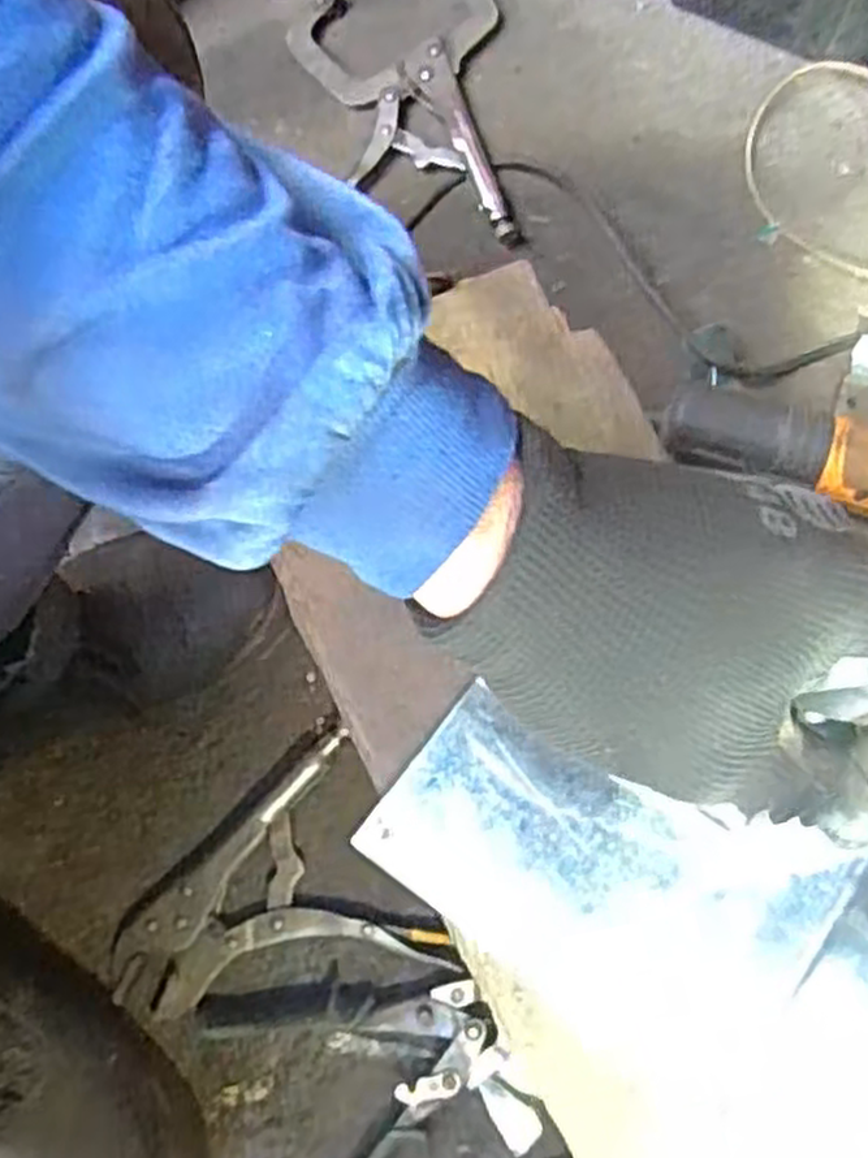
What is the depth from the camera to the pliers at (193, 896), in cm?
60.0
